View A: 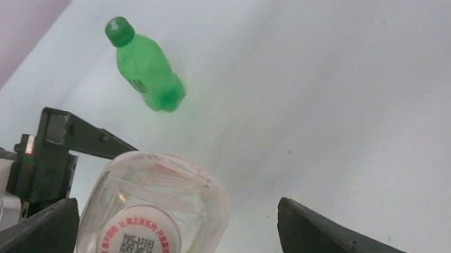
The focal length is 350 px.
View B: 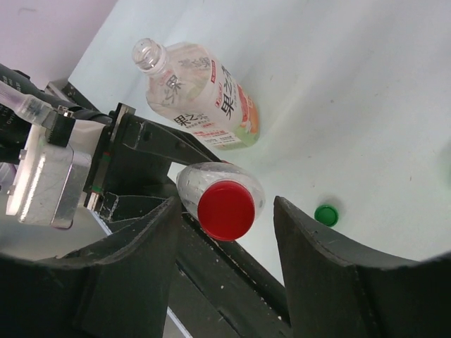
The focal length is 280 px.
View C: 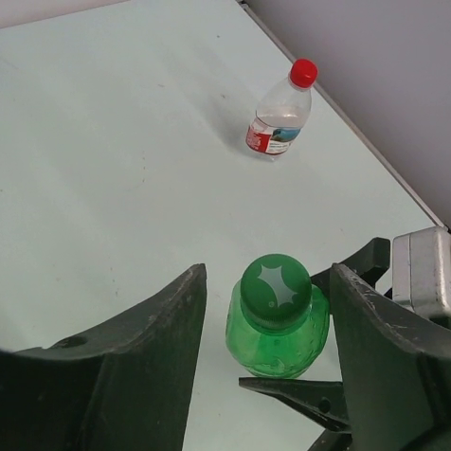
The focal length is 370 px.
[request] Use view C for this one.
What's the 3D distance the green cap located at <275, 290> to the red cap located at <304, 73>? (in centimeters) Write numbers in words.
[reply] Thirty-six centimetres.
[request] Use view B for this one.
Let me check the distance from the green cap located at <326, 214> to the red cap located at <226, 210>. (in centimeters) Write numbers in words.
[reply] Twenty-five centimetres.
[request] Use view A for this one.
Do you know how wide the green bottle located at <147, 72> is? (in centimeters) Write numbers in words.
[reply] Six centimetres.
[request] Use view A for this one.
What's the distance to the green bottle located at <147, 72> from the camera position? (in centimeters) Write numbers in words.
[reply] Forty-four centimetres.
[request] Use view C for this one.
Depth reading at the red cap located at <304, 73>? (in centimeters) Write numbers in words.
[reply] Forty-four centimetres.
